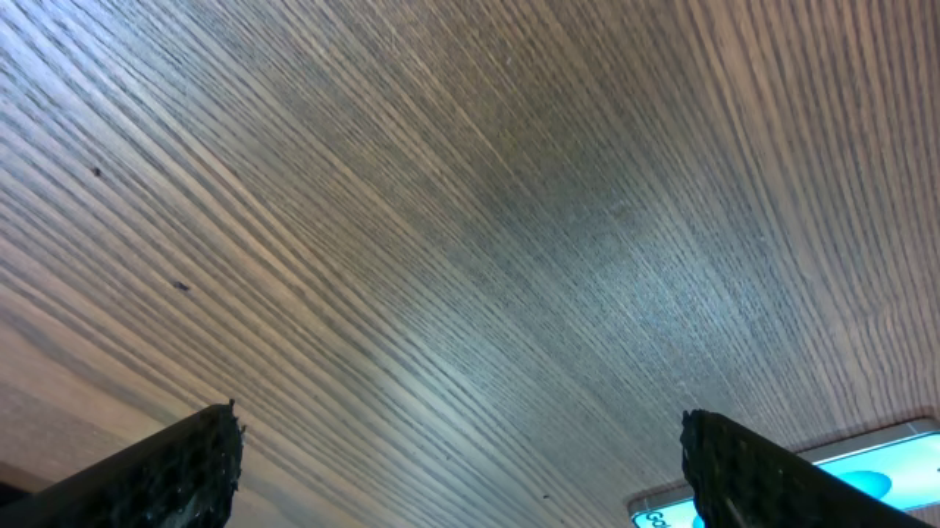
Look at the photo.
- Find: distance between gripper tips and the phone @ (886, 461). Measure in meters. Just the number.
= 0.241
